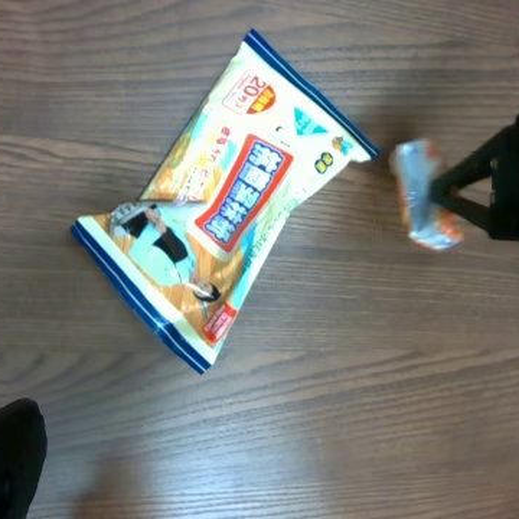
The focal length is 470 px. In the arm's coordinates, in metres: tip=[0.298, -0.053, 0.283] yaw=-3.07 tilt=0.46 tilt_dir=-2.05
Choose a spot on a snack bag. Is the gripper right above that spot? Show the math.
Snack bag: at (179, 245)
Where the gripper would land: (192, 286)
Offset right in the image ≈ -0.009 m
Offset up in the image ≈ 0.029 m
Image right, in the arm's axes = (cos(yaw), sin(yaw)) = (cos(-3.07), sin(-3.07)) = (-0.997, -0.072)
Image up, in the arm's axes = (-sin(yaw), cos(yaw)) = (0.072, -0.997)
Move = offset right · image right + offset up · image up = -0.009 · (-0.997, -0.072) + 0.029 · (0.072, -0.997) = (0.011, -0.028) m
New position = tip + move = (0.298, -0.053) + (0.011, -0.028) = (0.309, -0.081) m
Length of the move = √(0.011² + (-0.028)²) = 0.030 m
Lined up (within 0.02 m)? 0.030 ≥ 0.02, so no
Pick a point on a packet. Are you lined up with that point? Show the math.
Packet: at (428, 221)
Where the gripper would land: (192, 286)
Offset right in the image ≈ 0.171 m
Offset up in the image ≈ 0.049 m
Image right, in the arm's axes = (cos(yaw), sin(yaw)) = (cos(-3.07), sin(-3.07)) = (-0.997, -0.072)
Image up, in the arm's axes = (-sin(yaw), cos(yaw)) = (0.072, -0.997)
Move = offset right · image right + offset up · image up = 0.171 · (-0.997, -0.072) + 0.049 · (0.072, -0.997) = (-0.167, -0.061) m
New position = tip + move = (0.298, -0.053) + (-0.167, -0.061) = (0.131, -0.114) m
Length of the move = √((-0.167)² + (-0.061)²) = 0.178 m
Lined up (within 0.02 m)? 0.178 ≥ 0.02, so no
